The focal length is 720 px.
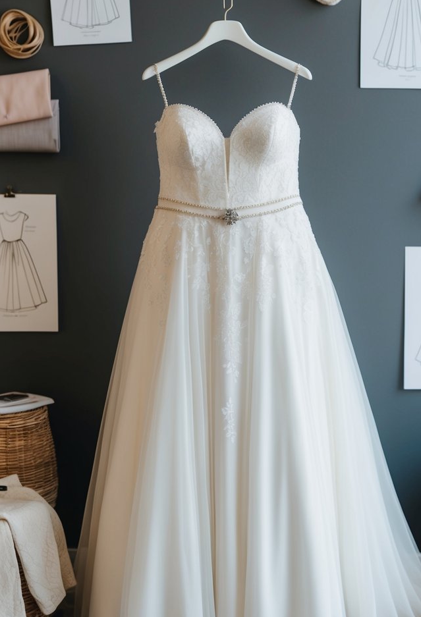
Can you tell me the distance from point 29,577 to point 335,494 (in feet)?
3.14

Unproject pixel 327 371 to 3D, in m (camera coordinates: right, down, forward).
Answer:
(0.37, 0.20, 2.28)

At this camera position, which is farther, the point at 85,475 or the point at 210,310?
the point at 85,475

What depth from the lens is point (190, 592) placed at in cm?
204

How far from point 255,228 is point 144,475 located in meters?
0.80

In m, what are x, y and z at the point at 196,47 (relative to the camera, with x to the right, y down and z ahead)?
(-0.04, -0.85, 2.31)

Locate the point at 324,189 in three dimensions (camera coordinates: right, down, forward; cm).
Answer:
(43, -44, 267)

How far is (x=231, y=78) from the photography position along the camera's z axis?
2603 millimetres

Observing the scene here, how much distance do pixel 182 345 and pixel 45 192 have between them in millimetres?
941

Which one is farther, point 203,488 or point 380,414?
point 380,414

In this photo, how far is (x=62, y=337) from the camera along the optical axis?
2731 millimetres

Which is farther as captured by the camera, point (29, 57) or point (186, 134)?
point (29, 57)

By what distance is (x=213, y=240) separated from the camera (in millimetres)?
2186

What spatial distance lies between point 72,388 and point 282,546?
106 cm

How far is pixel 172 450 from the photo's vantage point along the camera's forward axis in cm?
208

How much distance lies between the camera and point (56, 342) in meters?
2.73

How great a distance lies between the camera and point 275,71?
8.54ft

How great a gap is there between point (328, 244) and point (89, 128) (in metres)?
0.99

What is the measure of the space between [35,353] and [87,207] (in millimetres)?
588

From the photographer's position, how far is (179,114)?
2188 mm

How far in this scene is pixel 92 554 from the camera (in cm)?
236
